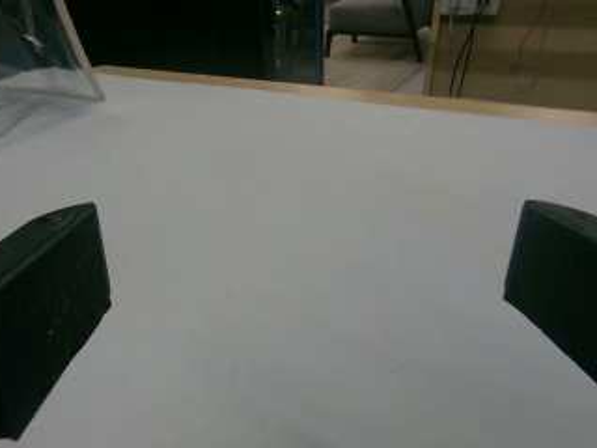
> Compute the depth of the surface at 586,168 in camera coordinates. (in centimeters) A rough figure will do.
Seen from the camera, the surface at 586,168 lies at a depth of 29 cm.
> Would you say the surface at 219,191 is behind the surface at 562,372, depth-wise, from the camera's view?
yes
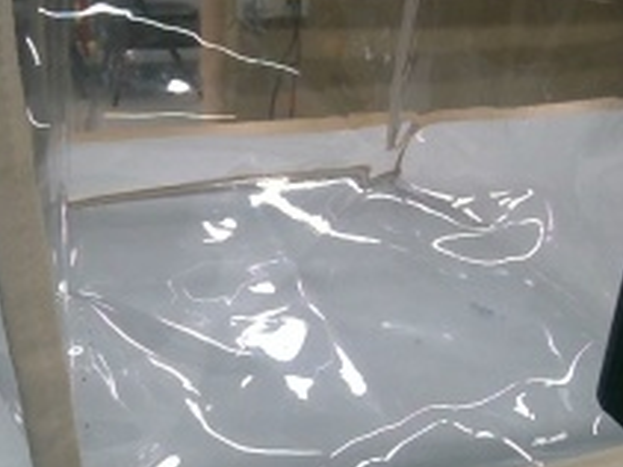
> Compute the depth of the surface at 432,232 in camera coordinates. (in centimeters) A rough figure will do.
Seen from the camera, the surface at 432,232 lies at a depth of 34 cm.
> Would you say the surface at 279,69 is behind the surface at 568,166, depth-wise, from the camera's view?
yes
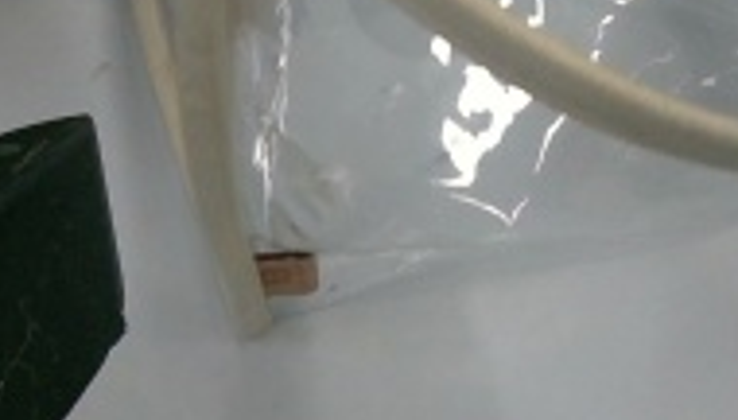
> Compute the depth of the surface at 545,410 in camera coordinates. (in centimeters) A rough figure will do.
Seen from the camera, the surface at 545,410 lies at a depth of 28 cm.
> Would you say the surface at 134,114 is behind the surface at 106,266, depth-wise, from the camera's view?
yes
